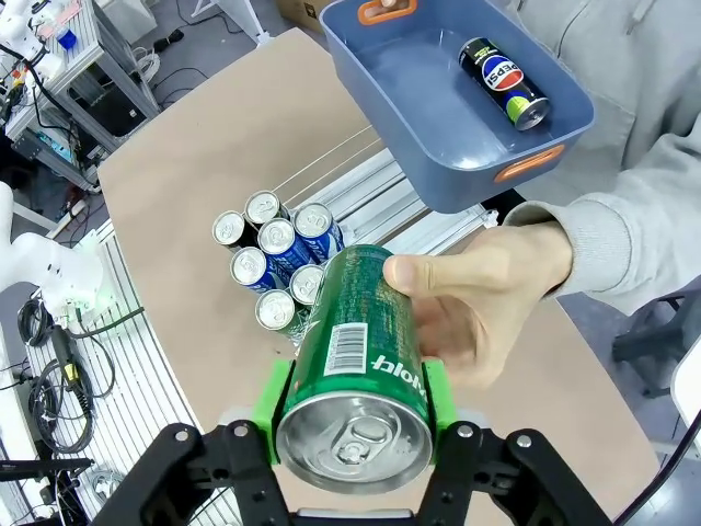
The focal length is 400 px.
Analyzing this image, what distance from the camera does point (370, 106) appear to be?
40.1 centimetres

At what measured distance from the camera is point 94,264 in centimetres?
83.5

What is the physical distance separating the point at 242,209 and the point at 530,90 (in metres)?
0.521

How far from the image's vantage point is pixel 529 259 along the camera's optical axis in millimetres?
214

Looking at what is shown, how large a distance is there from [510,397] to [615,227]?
14.94 inches

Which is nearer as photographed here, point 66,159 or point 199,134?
point 199,134

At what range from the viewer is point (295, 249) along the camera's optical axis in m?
0.515

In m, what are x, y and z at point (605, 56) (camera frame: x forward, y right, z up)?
(0.323, 0.284, 0.239)

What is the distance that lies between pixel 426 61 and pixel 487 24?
0.312 ft

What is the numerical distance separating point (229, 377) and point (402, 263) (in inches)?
20.36

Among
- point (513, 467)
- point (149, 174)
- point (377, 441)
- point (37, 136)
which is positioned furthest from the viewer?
point (37, 136)

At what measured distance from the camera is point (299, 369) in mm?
123

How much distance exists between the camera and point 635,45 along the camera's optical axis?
0.932ft

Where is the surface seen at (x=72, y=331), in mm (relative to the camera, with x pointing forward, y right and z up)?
(797, -682, -147)

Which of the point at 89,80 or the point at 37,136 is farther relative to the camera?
the point at 89,80

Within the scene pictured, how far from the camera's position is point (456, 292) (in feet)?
0.680

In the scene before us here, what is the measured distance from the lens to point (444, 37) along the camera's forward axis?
0.446 metres

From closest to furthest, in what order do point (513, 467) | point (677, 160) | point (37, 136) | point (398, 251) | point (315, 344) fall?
point (513, 467) → point (315, 344) → point (677, 160) → point (398, 251) → point (37, 136)

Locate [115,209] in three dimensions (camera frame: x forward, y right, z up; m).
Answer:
(0.749, -0.510, 0.136)

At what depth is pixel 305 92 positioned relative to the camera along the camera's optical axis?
2.449 feet

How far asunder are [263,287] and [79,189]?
6.682ft

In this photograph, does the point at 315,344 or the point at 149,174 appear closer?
the point at 315,344

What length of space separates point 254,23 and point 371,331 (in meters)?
1.958
